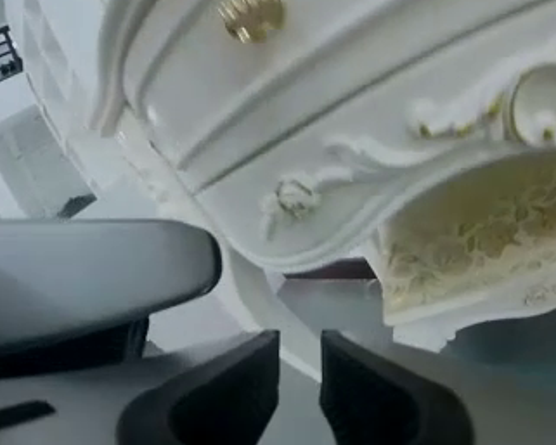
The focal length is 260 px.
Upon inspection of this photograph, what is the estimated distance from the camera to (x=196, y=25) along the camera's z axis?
0.139m

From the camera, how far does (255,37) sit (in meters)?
0.121

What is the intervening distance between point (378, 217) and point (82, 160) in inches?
72.37

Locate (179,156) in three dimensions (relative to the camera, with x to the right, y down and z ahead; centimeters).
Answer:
(-8.7, -5.6, 21.9)

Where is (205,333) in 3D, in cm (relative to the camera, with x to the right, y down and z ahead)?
(-31.4, 47.8, 108.4)

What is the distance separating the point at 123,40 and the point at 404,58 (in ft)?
0.714

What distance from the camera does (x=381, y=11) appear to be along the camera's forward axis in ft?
0.279

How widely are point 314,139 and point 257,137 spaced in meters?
0.040

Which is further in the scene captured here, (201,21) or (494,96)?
(201,21)

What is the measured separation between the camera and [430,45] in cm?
8.5

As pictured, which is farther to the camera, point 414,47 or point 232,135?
point 232,135

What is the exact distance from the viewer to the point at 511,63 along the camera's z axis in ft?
0.231

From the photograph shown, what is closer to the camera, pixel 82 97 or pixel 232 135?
pixel 232 135

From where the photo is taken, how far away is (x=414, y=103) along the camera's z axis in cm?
10.2

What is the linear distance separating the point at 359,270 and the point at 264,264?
2.789 feet

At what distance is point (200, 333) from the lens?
1071 millimetres

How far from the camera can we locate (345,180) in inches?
5.67
